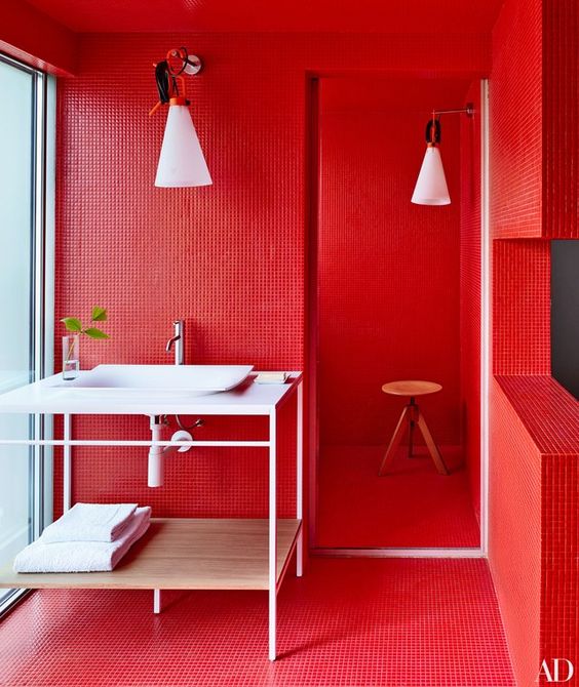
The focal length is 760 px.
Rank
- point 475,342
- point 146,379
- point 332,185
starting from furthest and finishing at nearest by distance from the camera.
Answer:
1. point 332,185
2. point 475,342
3. point 146,379

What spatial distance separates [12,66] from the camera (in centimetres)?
324

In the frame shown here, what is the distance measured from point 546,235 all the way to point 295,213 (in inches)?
53.3

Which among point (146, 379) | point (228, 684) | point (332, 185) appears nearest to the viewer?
point (228, 684)

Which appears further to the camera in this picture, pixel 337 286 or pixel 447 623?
pixel 337 286

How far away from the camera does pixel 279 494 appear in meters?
3.58

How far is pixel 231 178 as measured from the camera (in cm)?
358

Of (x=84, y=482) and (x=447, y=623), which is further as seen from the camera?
(x=84, y=482)

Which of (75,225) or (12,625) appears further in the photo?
(75,225)

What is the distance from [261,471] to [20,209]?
63.7 inches

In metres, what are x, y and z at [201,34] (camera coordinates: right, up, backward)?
(-0.41, 1.43, -3.52)

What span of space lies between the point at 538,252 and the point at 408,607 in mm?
1641

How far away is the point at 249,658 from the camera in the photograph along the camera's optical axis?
9.14 ft

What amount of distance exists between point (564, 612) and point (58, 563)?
177 centimetres

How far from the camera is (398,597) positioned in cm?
330

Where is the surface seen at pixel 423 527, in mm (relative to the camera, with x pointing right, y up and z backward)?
(717, -986, -4078)

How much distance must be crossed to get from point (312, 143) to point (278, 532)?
6.01 feet

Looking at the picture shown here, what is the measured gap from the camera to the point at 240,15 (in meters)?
3.29

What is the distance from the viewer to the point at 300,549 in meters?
3.51

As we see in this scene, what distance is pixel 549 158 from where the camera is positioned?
97.5 inches

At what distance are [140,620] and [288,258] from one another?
1710 mm

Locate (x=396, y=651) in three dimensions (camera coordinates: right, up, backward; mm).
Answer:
(396, -1138, -2812)

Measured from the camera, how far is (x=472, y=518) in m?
4.18
